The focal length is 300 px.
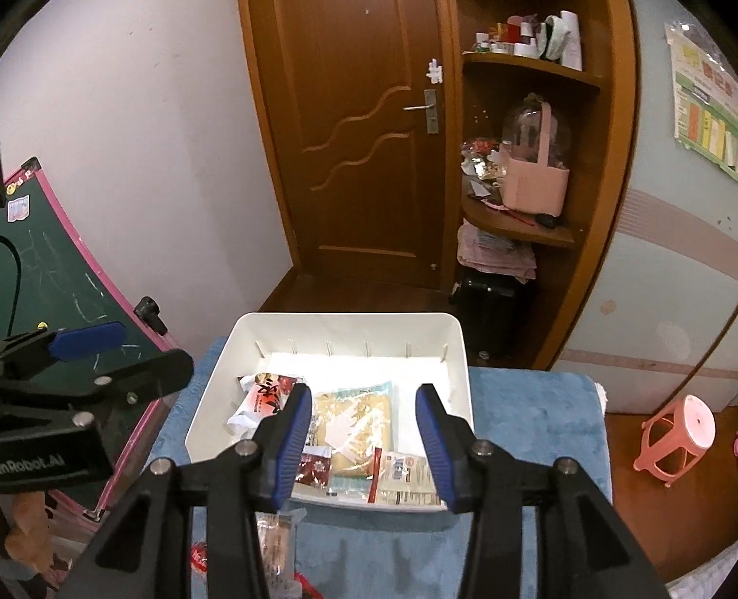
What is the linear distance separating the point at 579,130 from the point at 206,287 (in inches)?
53.31

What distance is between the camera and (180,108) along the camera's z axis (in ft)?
2.426

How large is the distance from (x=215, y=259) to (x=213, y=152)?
0.449 meters

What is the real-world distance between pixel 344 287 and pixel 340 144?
0.777 meters

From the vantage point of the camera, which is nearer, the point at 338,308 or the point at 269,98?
the point at 269,98

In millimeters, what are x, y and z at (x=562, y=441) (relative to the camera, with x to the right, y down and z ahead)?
(262, 187, 302)

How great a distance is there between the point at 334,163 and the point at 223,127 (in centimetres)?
53.3

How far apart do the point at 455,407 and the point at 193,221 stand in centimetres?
107.8

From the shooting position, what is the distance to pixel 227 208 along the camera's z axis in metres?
1.126

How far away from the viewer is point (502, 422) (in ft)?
1.121

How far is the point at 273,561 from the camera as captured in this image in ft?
0.649

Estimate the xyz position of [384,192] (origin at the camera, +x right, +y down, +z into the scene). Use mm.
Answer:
(70, -494, 1302)

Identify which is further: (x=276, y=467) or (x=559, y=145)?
(x=559, y=145)

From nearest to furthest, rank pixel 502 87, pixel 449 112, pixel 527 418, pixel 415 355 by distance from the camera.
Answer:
pixel 527 418 → pixel 415 355 → pixel 502 87 → pixel 449 112

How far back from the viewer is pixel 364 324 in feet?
1.334

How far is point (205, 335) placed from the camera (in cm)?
110.7

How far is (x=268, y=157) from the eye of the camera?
50.95 inches

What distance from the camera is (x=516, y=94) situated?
31.79 inches

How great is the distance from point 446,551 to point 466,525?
0.126ft

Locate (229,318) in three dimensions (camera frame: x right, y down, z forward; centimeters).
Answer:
(-63.5, 8.0, 124.4)

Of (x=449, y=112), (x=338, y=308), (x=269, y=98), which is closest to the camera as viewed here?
(x=449, y=112)

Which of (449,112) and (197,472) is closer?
(197,472)

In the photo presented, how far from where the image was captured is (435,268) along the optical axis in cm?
148.6
